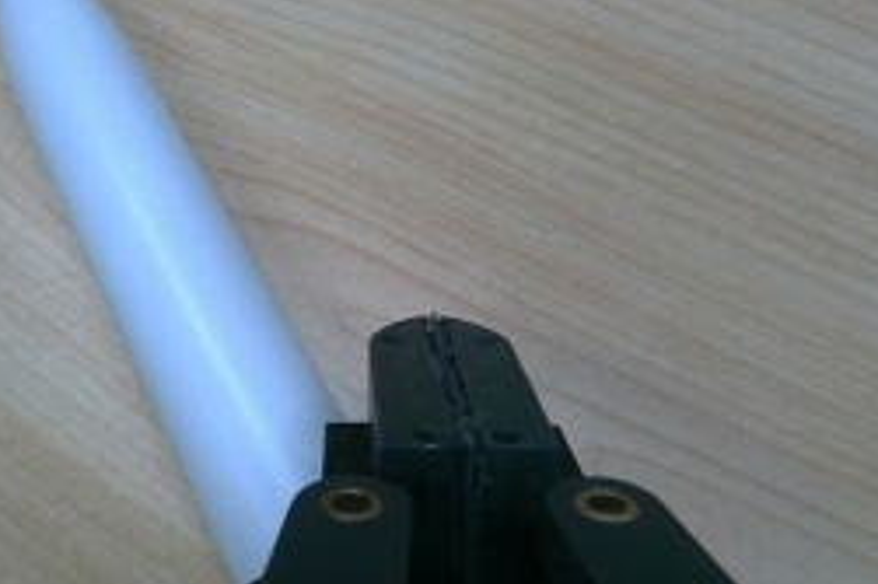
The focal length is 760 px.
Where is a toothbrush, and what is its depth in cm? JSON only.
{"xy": [229, 375], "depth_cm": 10.0}
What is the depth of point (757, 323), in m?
0.133
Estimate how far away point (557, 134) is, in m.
0.150
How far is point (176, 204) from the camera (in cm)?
13.5
